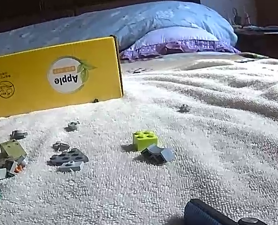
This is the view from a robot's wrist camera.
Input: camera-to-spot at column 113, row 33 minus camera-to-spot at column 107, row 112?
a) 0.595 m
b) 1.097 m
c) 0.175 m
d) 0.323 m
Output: b
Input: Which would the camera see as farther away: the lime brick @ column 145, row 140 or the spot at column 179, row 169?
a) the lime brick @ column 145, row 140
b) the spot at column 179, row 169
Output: a
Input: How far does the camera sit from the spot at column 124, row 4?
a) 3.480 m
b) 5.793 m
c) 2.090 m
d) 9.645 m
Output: c
